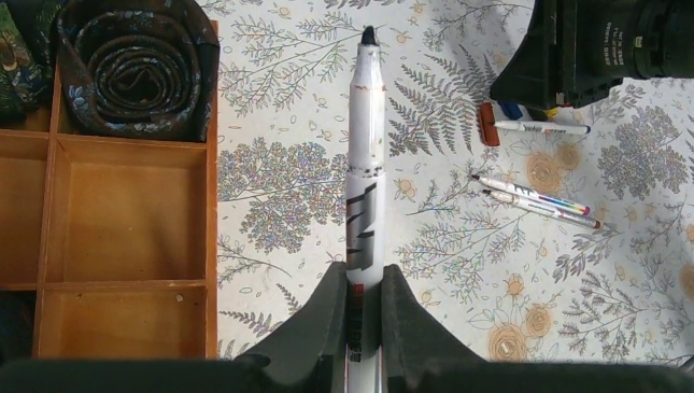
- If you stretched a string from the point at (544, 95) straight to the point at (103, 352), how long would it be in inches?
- Approximately 14.4 in
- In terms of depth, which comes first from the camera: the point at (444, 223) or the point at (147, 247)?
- The point at (147, 247)
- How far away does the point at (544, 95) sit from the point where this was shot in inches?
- Approximately 14.4 in
